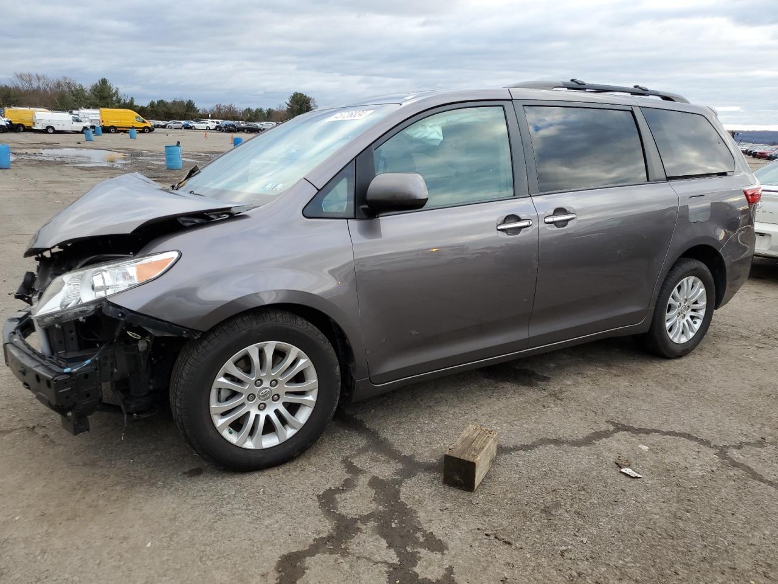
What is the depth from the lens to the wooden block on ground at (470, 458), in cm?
290.4
